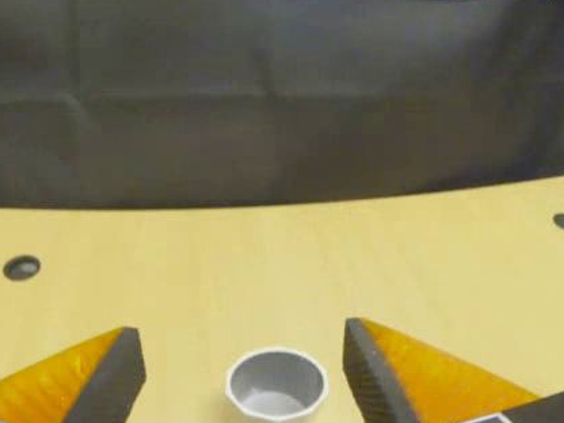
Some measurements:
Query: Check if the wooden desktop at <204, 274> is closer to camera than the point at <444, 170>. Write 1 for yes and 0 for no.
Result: 1
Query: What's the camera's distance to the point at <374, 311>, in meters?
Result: Depth: 0.567 meters.
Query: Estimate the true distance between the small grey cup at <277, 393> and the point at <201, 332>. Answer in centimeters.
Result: 14.7 centimeters
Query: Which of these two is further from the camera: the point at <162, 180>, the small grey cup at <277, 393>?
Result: I'd go with the point at <162, 180>.
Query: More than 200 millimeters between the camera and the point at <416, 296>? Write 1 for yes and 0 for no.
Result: 1
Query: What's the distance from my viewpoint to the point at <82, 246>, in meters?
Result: 0.638 meters from the camera.
